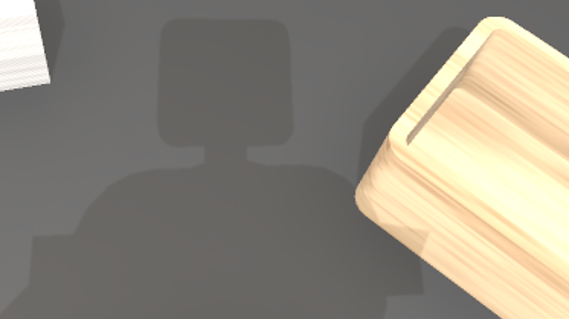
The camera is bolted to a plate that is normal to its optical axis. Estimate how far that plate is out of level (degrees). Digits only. 29
